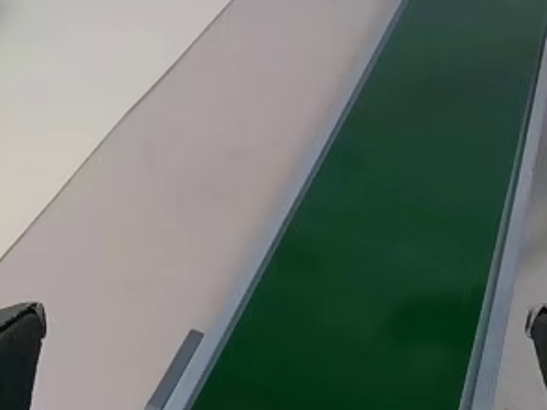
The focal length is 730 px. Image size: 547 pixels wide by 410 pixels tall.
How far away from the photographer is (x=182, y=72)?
1.617ft

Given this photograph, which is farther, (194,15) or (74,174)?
(194,15)

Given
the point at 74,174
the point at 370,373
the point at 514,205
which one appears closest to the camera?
the point at 370,373

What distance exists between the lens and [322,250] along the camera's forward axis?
0.280 meters

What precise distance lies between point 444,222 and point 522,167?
0.059 metres

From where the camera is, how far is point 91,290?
0.342 meters

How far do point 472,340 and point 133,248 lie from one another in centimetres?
18.1

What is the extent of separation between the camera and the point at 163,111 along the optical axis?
1.503 ft

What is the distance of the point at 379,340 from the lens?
24.8 cm

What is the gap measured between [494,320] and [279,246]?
0.082m

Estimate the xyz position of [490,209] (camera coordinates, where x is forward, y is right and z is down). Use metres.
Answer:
(0.311, 0.090, 0.003)

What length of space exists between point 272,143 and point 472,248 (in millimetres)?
181

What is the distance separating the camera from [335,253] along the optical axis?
11.03 inches

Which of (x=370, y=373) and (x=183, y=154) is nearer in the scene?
(x=370, y=373)

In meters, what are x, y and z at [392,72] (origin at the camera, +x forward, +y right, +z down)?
(0.384, 0.060, -0.066)

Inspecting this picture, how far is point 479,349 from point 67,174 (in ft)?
0.820

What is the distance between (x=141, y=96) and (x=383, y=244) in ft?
0.772

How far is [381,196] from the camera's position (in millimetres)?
310

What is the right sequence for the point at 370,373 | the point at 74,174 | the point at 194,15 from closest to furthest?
the point at 370,373
the point at 74,174
the point at 194,15

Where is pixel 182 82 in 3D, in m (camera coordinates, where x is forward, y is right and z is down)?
(0.485, -0.060, -0.079)

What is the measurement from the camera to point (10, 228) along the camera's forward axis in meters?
0.368

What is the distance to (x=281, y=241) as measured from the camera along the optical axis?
0.928 feet
